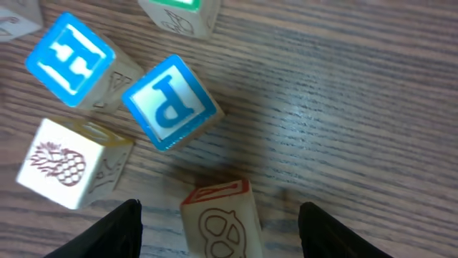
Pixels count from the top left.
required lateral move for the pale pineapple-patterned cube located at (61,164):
left
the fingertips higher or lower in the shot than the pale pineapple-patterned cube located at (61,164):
lower
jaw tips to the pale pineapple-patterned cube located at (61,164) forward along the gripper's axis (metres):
0.009
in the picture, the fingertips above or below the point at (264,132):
below
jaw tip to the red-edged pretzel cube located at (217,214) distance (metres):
0.005
